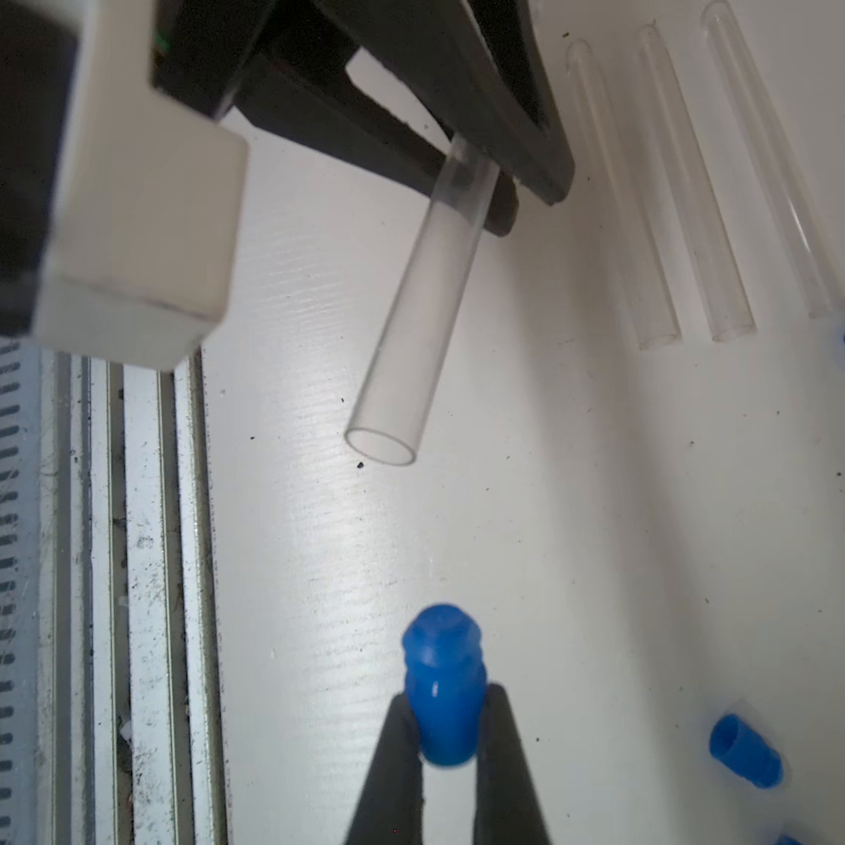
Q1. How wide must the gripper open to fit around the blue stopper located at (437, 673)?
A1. 0.015 metres

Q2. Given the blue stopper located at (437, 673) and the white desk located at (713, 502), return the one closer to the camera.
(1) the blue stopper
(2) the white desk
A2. (1)

